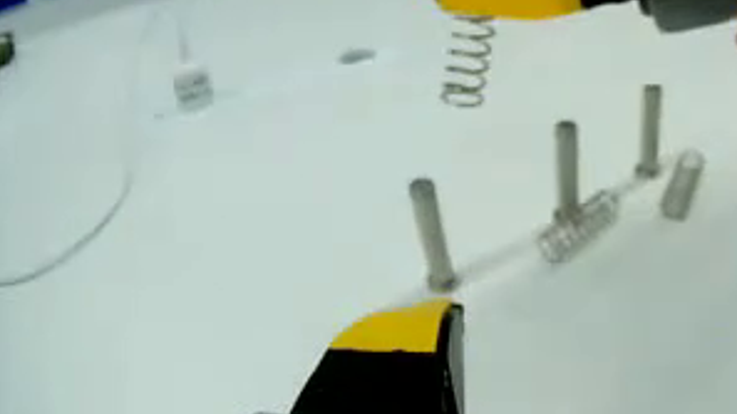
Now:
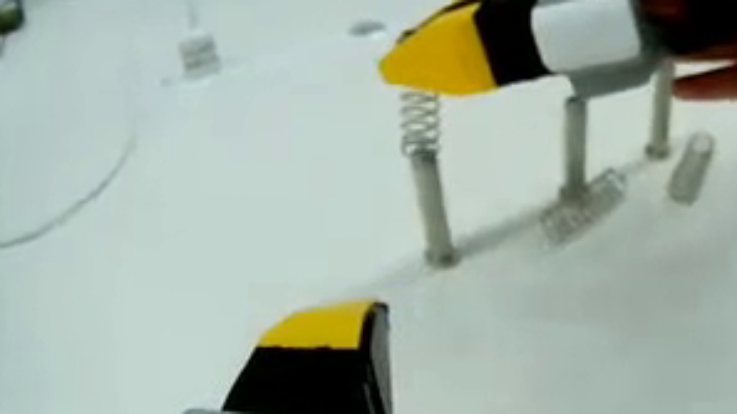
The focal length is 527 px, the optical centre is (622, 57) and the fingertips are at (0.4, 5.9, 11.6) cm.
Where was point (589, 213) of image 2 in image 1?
[584, 232]
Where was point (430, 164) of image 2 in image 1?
[428, 194]
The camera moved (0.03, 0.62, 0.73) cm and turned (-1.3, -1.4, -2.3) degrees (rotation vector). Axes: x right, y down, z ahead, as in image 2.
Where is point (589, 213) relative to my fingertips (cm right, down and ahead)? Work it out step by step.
In image 1: (584, 232)
Lens distortion: small
With the camera's turn undone = (584, 232) rotated by (1.3, 1.4, 2.3) degrees = (590, 217)
Shift in y = 217 - 213 = 4 px, too small to triangulate
Depth by eye: about 25.9 cm
Right of the camera: about -1.7 cm
Down from the camera: about 7.9 cm
Offset = (right, down, depth) - fingertips = (-1.7, 7.9, 25.9) - (0.4, 5.9, 11.6) = (-2.1, 2.0, 14.3) cm
Is that point where the fingertips would close? no
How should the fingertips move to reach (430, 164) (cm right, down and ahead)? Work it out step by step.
In image 1: (428, 194)
Lens distortion: too large to triangulate
Depth by eye: about 19.7 cm
Right of the camera: about -7.6 cm
Down from the camera: about 4.3 cm
Offset = (right, down, depth) - fingertips = (-7.6, 4.3, 19.7) - (0.4, 5.9, 11.6) = (-8.0, -1.6, 8.1) cm
Is that point where the fingertips would close? no
